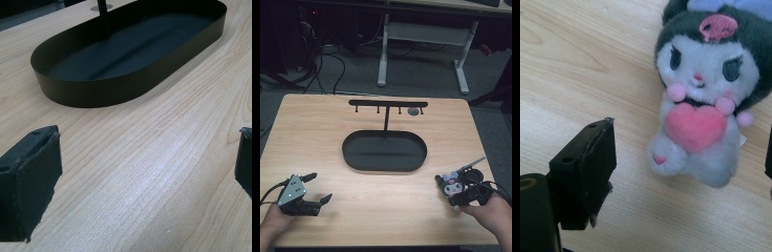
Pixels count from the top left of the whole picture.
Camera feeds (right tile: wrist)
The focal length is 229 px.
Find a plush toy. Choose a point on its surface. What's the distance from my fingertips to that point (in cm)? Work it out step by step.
Where the fingertips would meet: at (689, 143), depth ≈ 11.2 cm
Plush toy: at (707, 94), depth ≈ 11.8 cm
Forward = object depth − fingertip depth = 11.8 − 11.2 = 0.6 cm
Right of the fingertips ≈ 1.0 cm
Down from the fingertips ≈ -2.5 cm
Distance = √(forward² + right² + down²) = √(0.6² + 1.0² + (-2.5)²) = 2.8 cm
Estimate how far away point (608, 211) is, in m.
0.169
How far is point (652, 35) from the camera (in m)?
0.159
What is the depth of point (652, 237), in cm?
17.1
